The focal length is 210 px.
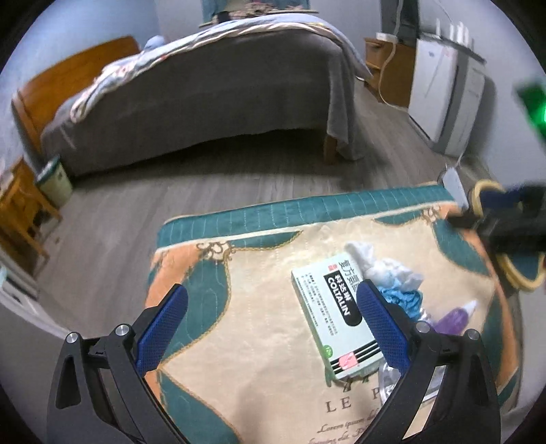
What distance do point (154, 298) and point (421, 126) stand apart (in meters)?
1.332

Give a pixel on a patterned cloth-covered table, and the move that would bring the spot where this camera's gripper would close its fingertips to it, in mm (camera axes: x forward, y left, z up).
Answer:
(259, 341), offset (69, 15, -89)

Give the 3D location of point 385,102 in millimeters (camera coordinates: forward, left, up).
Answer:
(1185, -822, 900)

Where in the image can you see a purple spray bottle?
[454, 319]

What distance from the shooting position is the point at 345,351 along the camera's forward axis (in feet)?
0.554

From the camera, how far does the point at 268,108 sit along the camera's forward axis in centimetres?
59.7

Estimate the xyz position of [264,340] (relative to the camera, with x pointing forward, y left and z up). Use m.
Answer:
(0.201, 0.010, -0.122)

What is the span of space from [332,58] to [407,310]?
0.610 meters

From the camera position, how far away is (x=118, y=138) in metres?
0.727

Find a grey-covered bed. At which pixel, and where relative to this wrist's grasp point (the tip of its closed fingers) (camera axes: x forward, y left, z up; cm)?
[204,96], offset (45.4, 23.2, 47.0)

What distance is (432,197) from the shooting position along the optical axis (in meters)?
0.282

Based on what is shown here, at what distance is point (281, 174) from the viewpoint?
2.394ft

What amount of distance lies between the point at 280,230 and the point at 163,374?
239 millimetres

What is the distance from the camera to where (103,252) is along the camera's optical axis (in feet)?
1.943

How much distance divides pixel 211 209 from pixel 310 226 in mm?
457

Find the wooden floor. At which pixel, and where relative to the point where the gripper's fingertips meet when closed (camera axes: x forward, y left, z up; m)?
[238, 177], offset (0.610, 0.125, 0.209)

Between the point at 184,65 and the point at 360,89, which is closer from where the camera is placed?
the point at 184,65

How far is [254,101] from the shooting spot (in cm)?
58.5

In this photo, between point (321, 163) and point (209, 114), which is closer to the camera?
point (209, 114)

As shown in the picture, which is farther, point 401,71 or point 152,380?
point 401,71

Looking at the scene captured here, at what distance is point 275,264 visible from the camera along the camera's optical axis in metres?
0.254

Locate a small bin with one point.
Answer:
(55, 180)

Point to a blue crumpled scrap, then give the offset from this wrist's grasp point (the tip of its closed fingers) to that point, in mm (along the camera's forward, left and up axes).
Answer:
(402,299), offset (41, -129, -38)
